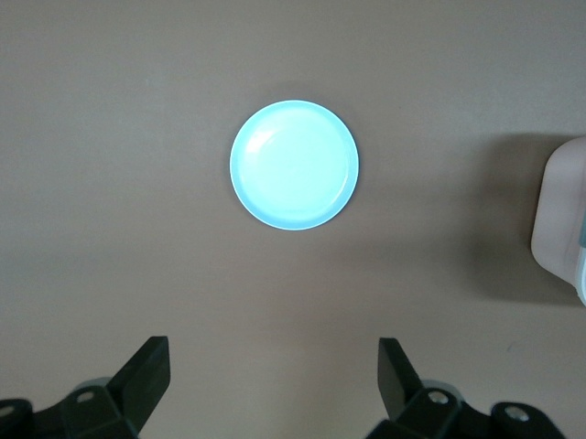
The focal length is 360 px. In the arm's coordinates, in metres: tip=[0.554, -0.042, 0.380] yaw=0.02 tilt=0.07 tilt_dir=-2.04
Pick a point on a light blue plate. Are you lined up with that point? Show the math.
Light blue plate: at (294, 157)
Where the gripper would land: (297, 228)
Gap right in the image ≈ -0.003 m
Gap up in the image ≈ 0.104 m
Image right, in the arm's axes = (cos(yaw), sin(yaw)) = (cos(0.02), sin(0.02)) = (1.000, 0.020)
Image up, in the arm's axes = (-sin(yaw), cos(yaw)) = (-0.020, 1.000)
Move = gap right × image right + gap up × image up = -0.003 × (1.000, 0.020) + 0.104 × (-0.020, 1.000) = (-0.005, 0.104) m
Target = tip + move = (0.554, -0.042) + (-0.005, 0.104) = (0.549, 0.062) m
Distance to move = √((-0.005)² + 0.104²) = 0.104 m
Lined up (within 0.02 m)? 0.104 ≥ 0.02, so no
